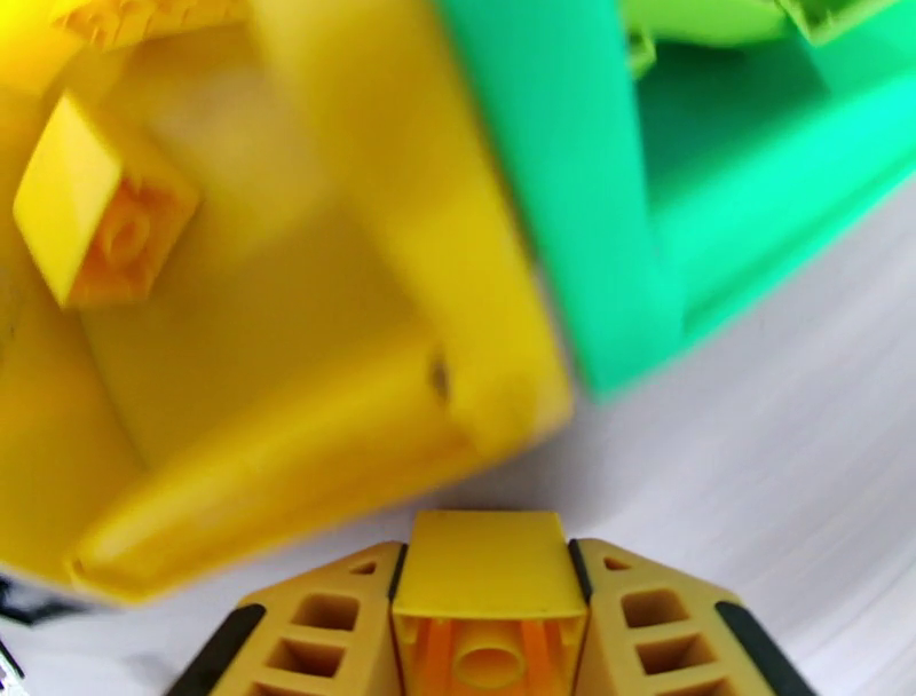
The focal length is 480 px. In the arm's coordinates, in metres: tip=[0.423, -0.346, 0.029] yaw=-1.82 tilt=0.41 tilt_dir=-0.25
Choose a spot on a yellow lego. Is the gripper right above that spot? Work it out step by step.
Yellow lego: pixel (490, 625)
Where the gripper would land: (484, 576)
Offset right in the image ≈ 0.000 m
Offset up in the image ≈ 0.004 m
Image right, in the arm's axes = (cos(yaw), sin(yaw)) = (cos(-1.82), sin(-1.82)) = (-0.247, -0.969)
Image up, in the arm's axes = (-sin(yaw), cos(yaw)) = (0.969, -0.247)
Move = offset right · image right + offset up · image up = 0.000 · (-0.247, -0.969) + 0.004 · (0.969, -0.247) = (0.004, -0.001) m
New position = tip + move = (0.423, -0.346) + (0.004, -0.001) = (0.427, -0.347) m
Length of the move = √(0.004² + (-0.001)²) = 0.004 m
Lined up (within 0.02 m)? 0.004 < 0.02, so yes
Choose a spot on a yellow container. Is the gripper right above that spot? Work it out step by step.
Yellow container: pixel (344, 286)
Where the gripper would land: (484, 576)
Offset right in the image ≈ -0.028 m
Offset up in the image ≈ 0.059 m
Image right, in the arm's axes = (cos(yaw), sin(yaw)) = (cos(-1.82), sin(-1.82)) = (-0.247, -0.969)
Image up, in the arm's axes = (-sin(yaw), cos(yaw)) = (0.969, -0.247)
Move = offset right · image right + offset up · image up = -0.028 · (-0.247, -0.969) + 0.059 · (0.969, -0.247) = (0.064, 0.013) m
New position = tip + move = (0.423, -0.346) + (0.064, 0.013) = (0.487, -0.333) m
Length of the move = √(0.064² + 0.013²) = 0.065 m
Lined up (within 0.02 m)? 0.065 ≥ 0.02, so no
